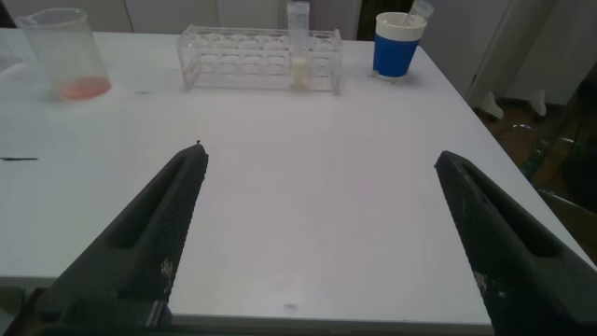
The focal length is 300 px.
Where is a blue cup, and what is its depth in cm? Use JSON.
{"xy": [396, 35], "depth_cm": 45.6}
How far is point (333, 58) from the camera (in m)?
0.454
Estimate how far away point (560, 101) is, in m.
1.718
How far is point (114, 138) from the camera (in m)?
0.371
